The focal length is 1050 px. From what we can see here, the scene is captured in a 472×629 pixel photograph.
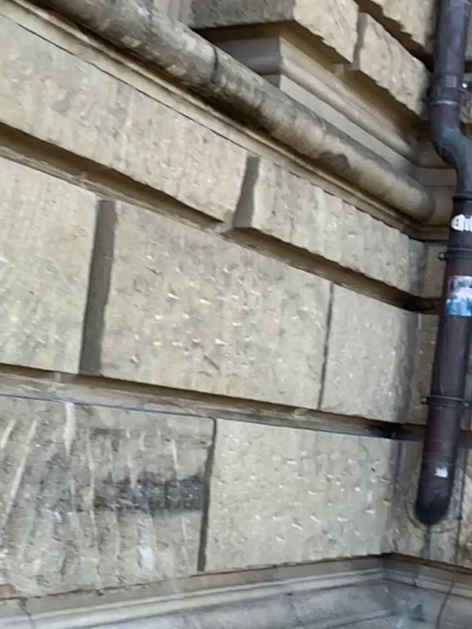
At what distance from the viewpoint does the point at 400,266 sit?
155 inches

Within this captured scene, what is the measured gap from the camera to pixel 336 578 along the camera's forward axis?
366cm

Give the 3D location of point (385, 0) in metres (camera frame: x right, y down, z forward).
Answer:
(0.56, -1.17, 3.90)

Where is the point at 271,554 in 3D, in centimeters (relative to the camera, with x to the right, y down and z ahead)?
(11, 75, 326)

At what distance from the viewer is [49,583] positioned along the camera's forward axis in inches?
95.4

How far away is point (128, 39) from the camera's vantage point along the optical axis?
2.57 m

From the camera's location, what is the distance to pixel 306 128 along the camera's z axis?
335 centimetres

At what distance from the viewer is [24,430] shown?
92.1 inches

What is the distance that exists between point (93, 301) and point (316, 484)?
1.26 meters

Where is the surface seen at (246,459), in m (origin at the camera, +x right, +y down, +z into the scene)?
(0.03, 0.44, 3.13)

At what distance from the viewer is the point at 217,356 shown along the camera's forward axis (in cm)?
296

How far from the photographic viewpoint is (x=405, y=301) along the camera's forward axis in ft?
13.0

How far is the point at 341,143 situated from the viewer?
3.61 metres
